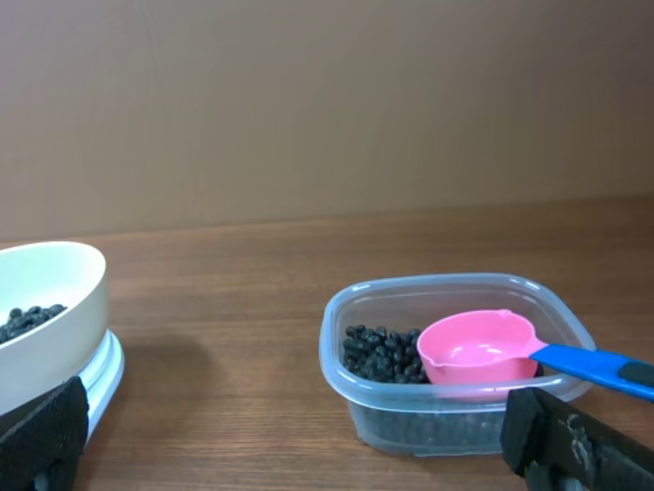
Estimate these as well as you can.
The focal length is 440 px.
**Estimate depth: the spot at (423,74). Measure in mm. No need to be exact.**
about 549 mm

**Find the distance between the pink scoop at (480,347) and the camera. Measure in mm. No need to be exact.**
about 300 mm

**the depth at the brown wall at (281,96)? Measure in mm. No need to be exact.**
about 560 mm

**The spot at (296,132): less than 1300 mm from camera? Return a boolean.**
true

